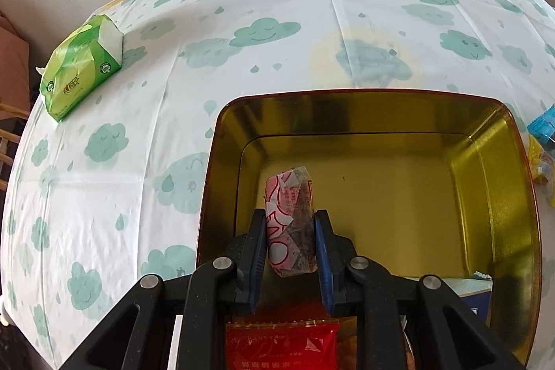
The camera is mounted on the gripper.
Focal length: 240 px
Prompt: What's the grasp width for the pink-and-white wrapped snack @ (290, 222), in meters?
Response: 0.020 meters

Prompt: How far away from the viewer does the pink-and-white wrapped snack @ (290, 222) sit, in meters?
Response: 0.101 meters

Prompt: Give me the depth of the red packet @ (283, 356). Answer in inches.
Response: 3.3 inches

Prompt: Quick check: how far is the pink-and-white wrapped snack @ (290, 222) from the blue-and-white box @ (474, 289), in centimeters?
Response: 11.8 centimeters

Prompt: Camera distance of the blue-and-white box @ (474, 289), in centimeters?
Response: 9.5 centimeters

